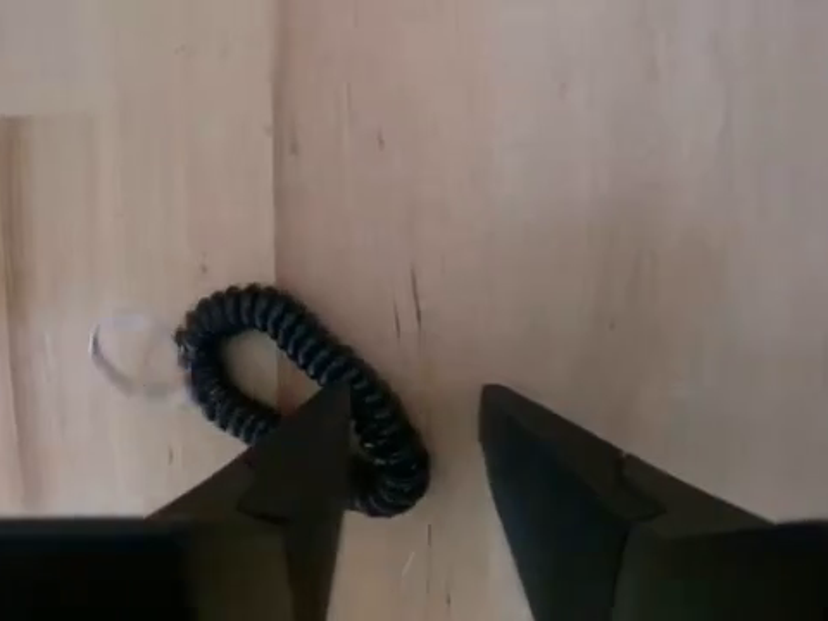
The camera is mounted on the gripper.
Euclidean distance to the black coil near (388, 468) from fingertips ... 0.5 in
